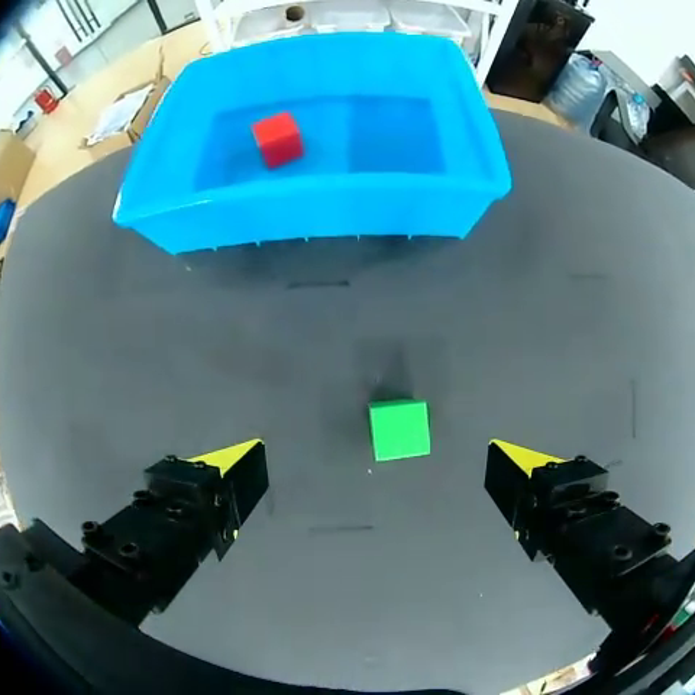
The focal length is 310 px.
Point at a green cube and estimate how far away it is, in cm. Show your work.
Location: (398, 420)
Edge pixels: (371, 432), (427, 426)
Size in the image = sqrt((427 - 371)**2 + (432 - 426)**2) = 56 px
Real size ~ 2.9 cm
Distance = focal length * real size / size in the image = 310 * 2.9 / 56 = 16.1 cm
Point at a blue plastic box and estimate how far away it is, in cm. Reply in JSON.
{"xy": [404, 158], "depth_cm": 20.1}
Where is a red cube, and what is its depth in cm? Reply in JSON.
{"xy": [277, 133], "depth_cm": 16.6}
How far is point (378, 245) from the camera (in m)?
0.19
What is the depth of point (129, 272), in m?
0.17
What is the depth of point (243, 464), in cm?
8.4
